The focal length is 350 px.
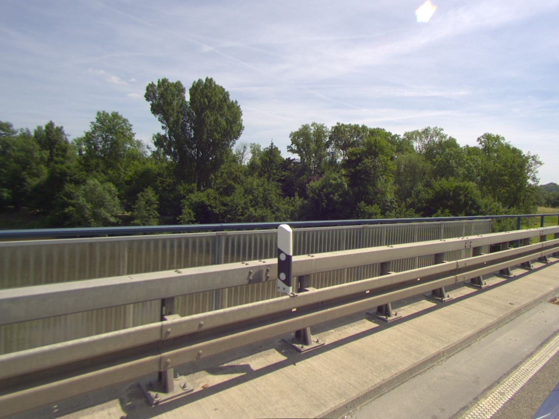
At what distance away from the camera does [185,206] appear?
67432mm

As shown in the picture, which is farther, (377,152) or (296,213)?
(296,213)

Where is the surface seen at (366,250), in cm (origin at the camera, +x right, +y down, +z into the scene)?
(130, 58, 511)

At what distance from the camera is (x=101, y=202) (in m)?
71.6

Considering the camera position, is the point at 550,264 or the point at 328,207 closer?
the point at 550,264

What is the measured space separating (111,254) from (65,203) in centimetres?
8882

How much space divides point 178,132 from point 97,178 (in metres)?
21.2

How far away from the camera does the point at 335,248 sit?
4.91 m

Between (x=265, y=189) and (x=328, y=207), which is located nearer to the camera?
(x=328, y=207)

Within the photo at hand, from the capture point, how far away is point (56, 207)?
7806cm

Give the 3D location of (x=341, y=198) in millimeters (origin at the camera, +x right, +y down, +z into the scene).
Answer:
(10964, -1781, 60177)

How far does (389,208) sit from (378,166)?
8.10m

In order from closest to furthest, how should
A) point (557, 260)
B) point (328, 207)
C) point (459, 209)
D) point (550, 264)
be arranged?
point (550, 264) → point (557, 260) → point (459, 209) → point (328, 207)

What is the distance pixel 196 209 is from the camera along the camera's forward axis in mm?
70203

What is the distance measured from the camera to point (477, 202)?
174 feet

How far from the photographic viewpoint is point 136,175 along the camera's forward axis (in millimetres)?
78338

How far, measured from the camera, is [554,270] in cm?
713

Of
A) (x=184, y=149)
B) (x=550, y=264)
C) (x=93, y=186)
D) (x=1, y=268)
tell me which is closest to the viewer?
(x=1, y=268)

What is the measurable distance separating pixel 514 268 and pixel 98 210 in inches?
2987

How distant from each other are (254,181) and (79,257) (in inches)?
2600

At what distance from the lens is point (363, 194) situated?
202 ft

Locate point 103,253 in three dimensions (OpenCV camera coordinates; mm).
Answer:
(-1527, 371, 3108)

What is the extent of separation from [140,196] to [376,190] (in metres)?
50.7
